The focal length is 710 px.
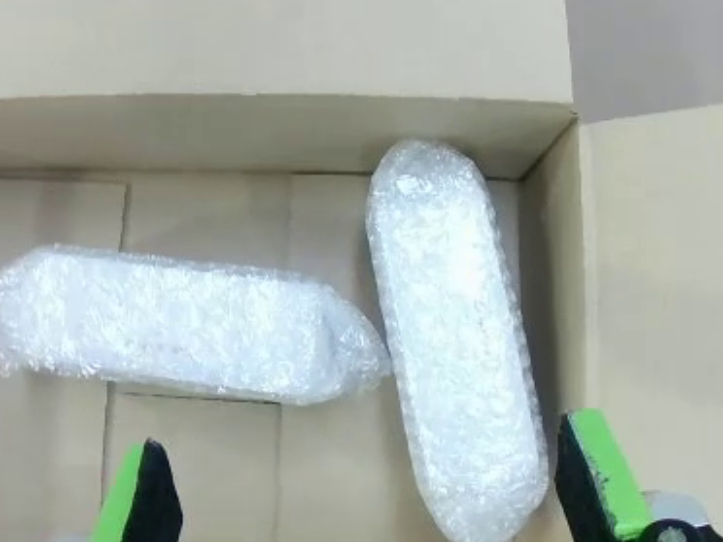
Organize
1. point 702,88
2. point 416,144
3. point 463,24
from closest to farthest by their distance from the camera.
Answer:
point 463,24 < point 416,144 < point 702,88

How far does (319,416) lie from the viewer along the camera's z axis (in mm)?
356

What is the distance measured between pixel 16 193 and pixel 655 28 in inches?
15.62

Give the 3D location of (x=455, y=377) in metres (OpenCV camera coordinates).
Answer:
(0.038, 0.044, 0.283)

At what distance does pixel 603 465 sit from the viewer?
0.379 feet

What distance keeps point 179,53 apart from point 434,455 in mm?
195

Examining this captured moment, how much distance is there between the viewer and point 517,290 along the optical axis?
36.8 cm

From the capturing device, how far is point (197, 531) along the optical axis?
347 mm

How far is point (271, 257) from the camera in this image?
36.7 centimetres

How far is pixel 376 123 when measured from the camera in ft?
1.00

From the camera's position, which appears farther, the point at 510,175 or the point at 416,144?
the point at 510,175

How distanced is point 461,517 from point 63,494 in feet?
0.71

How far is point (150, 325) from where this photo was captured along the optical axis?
0.28 meters

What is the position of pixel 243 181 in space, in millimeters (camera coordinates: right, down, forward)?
(-63, -48, 372)

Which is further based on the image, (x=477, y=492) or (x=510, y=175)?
(x=510, y=175)

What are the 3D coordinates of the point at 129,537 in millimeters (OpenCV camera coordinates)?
(-39, 45, 109)

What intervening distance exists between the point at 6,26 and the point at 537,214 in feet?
0.88

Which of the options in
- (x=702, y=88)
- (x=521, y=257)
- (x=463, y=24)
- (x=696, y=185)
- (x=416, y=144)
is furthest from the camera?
(x=702, y=88)

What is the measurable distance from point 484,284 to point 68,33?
20.7 centimetres

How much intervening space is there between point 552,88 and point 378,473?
20.7 centimetres

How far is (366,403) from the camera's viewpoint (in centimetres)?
35.8

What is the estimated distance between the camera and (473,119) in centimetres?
29.6

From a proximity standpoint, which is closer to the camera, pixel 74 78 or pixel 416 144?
pixel 74 78
